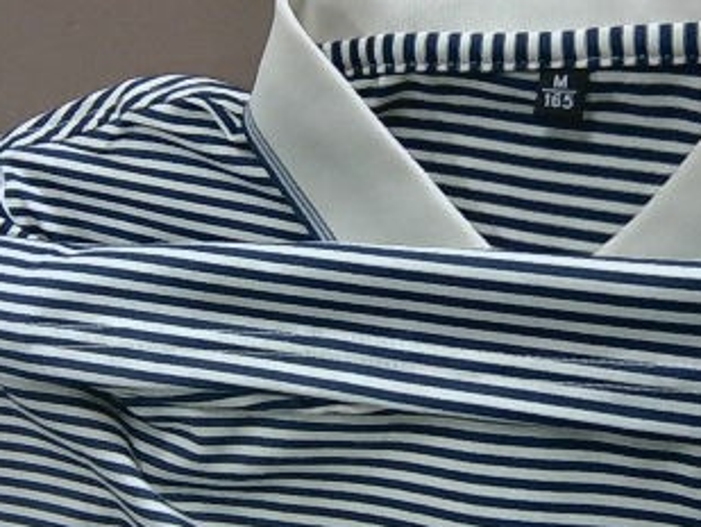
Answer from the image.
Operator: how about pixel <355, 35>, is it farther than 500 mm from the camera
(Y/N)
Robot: N.
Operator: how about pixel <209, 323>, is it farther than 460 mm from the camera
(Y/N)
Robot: N.
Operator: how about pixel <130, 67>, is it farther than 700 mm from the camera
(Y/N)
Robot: N.
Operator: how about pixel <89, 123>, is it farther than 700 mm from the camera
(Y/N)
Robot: N.
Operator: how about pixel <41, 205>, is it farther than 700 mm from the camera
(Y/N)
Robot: N.
